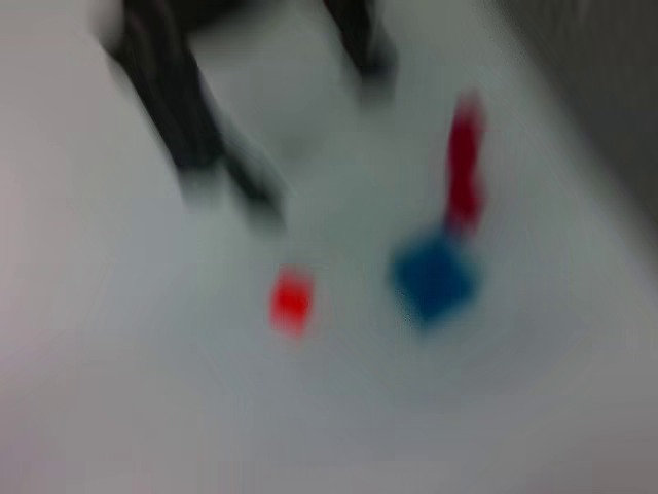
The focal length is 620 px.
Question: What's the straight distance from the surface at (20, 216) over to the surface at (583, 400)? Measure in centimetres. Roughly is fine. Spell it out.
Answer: Thirty centimetres

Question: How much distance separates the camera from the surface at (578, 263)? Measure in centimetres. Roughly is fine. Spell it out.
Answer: Thirty-one centimetres

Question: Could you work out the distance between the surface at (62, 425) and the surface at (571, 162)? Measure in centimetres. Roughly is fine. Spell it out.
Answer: Twenty-nine centimetres

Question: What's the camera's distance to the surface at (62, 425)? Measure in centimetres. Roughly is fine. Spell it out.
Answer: Thirty-one centimetres

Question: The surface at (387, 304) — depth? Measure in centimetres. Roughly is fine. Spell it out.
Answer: Thirty-one centimetres

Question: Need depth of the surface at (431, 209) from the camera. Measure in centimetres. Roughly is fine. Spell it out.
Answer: Thirty-two centimetres

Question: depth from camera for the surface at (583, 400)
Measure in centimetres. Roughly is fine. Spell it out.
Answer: Thirty centimetres

